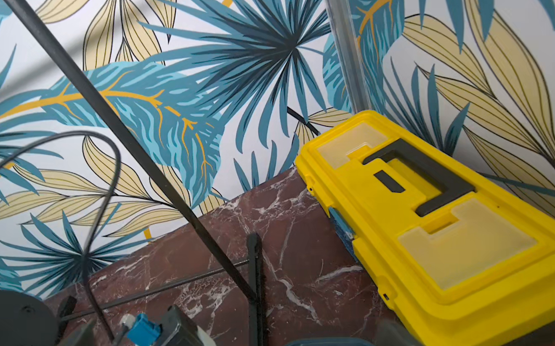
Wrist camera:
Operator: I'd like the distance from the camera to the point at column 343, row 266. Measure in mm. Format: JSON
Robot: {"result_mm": 543}
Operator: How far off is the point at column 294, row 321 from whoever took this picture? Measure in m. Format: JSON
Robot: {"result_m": 0.501}
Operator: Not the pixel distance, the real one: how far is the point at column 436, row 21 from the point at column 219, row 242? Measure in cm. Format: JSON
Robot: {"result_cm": 57.5}
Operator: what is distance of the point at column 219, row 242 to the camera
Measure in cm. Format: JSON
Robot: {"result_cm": 69.8}
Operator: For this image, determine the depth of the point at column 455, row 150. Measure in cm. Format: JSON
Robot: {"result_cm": 50.7}
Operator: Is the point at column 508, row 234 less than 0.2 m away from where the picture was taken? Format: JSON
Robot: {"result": false}
